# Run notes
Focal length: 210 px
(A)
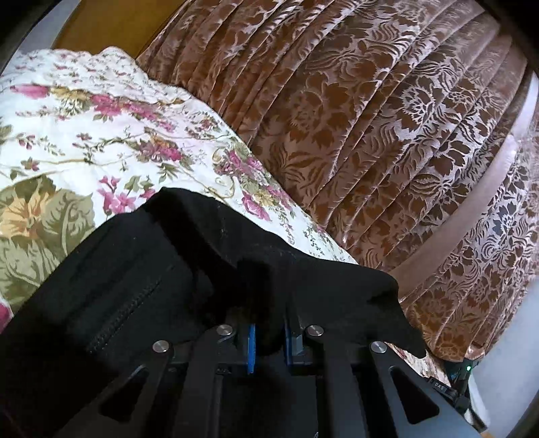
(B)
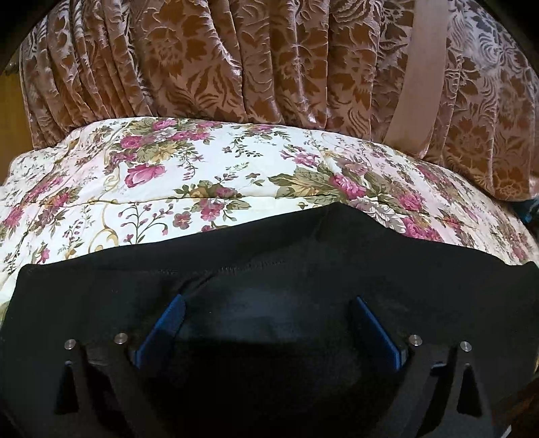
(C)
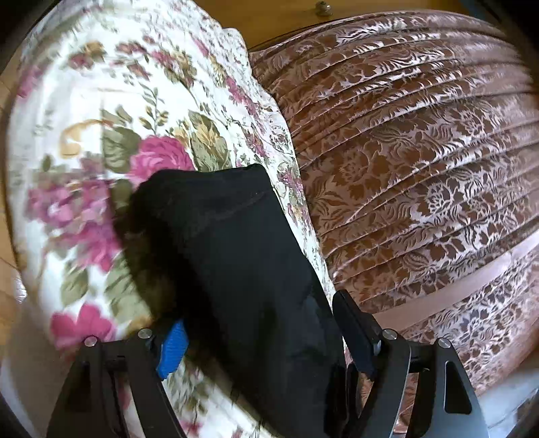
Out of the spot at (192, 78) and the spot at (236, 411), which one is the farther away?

spot at (192, 78)

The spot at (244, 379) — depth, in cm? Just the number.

10.8

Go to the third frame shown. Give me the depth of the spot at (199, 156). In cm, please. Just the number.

14.6

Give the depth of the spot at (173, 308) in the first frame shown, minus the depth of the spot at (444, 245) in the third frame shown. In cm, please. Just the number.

-39.1

